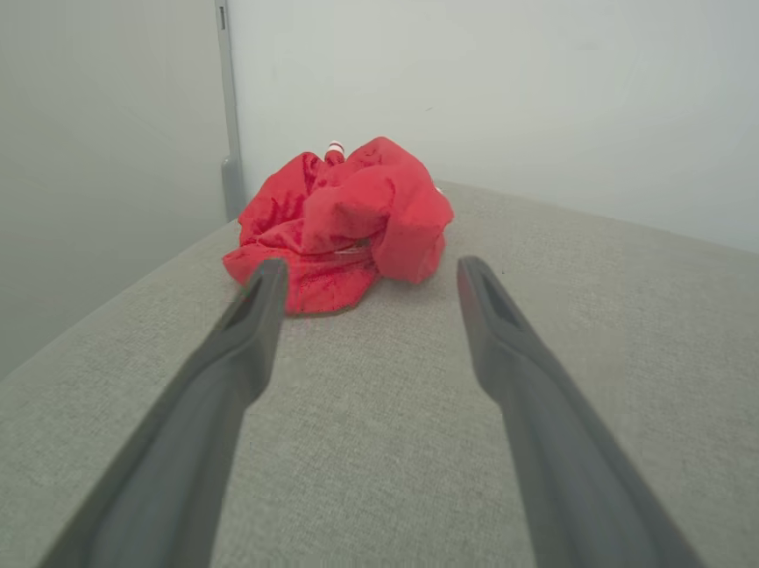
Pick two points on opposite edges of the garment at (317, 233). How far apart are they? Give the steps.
Actual span ≈ 15.9 cm
Endpoints: (224, 266), (440, 190)
Span in the image = √((440 - 224)² + (266 - 190)²) = 229 px
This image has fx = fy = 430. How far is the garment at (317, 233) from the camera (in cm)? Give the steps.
Distance from the camera = focal length × actual span / span in the image = 430 × 15.9 / 229 = 29.9 cm
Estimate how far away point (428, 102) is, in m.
0.687
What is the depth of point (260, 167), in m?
0.891
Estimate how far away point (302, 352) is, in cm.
27.1
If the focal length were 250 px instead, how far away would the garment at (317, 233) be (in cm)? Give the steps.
Distance from the camera = focal length × actual span / span in the image = 250 × 15.9 / 229 = 17.4 cm
